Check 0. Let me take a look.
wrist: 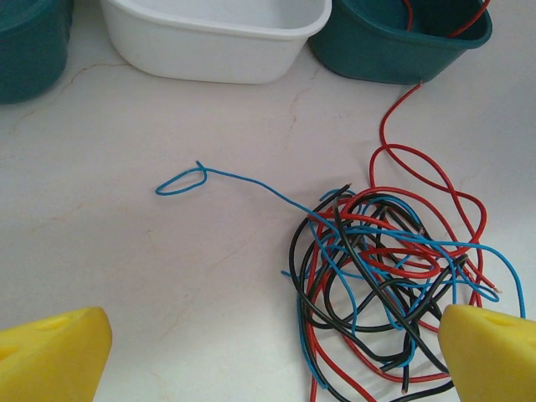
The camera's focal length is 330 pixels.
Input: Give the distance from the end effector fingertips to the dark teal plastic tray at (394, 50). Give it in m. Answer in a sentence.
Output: The dark teal plastic tray at (394, 50) lies roughly 0.249 m from the fingertips.
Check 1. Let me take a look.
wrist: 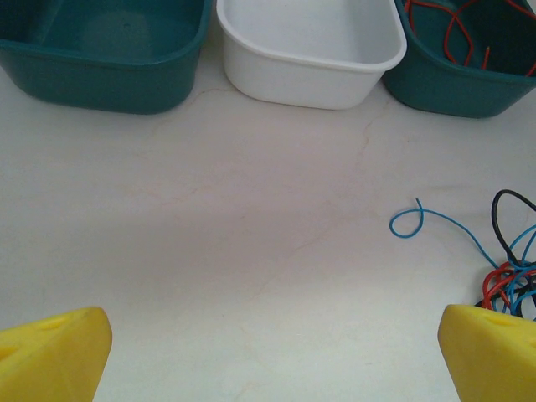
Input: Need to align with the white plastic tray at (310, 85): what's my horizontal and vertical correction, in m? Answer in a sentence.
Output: Along its own axes, the gripper should go toward the white plastic tray at (310, 85) by 0.032 m to the right and 0.040 m up.
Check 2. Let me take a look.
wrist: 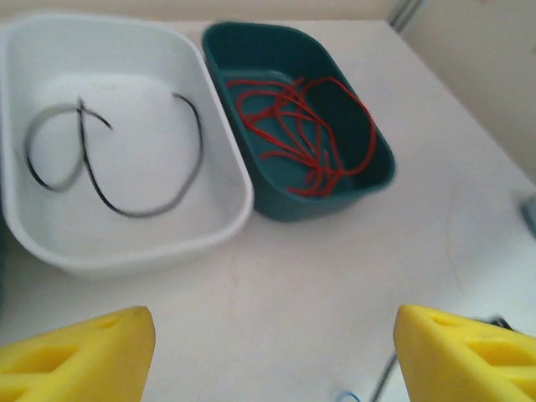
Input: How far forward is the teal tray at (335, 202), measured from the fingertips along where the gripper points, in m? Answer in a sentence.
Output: The gripper's remaining advance to be level with the teal tray at (335, 202) is 0.197 m.
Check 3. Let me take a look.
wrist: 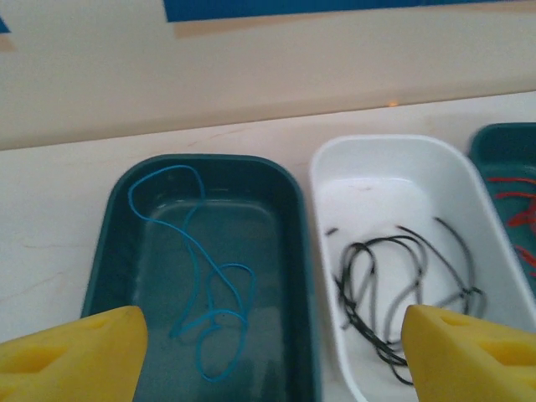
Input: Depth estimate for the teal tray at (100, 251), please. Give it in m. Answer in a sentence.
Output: The teal tray at (100, 251) appears at a camera distance of 0.246 m.
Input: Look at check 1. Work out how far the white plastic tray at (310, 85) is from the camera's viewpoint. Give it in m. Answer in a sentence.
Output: In camera coordinates, the white plastic tray at (310, 85) has a depth of 0.274 m.
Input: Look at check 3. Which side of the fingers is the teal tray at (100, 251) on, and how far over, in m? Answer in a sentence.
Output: Laterally, the teal tray at (100, 251) lies away from the gripper tips by 0.128 m to the left.
